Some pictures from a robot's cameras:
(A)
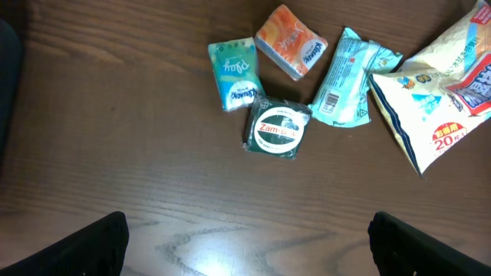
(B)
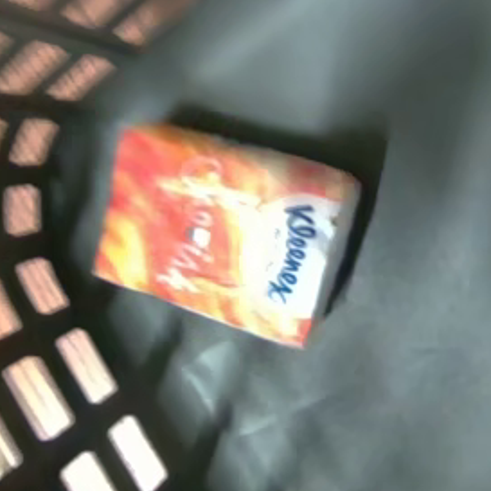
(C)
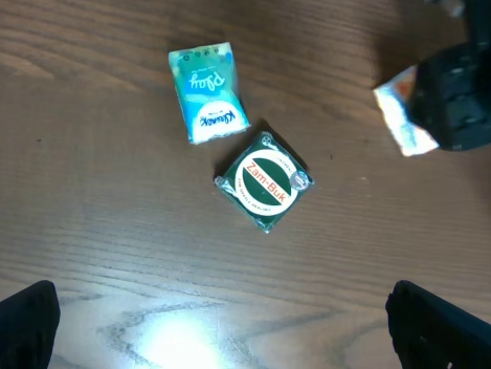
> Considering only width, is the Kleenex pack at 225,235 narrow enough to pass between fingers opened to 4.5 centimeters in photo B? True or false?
false
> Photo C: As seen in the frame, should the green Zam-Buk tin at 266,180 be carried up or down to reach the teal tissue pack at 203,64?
up
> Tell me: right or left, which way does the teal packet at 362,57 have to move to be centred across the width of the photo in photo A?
left
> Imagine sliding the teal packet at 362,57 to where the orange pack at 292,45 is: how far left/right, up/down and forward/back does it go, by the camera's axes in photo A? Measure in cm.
8.4 centimeters left, then 1.1 centimeters up, then 0.9 centimeters back
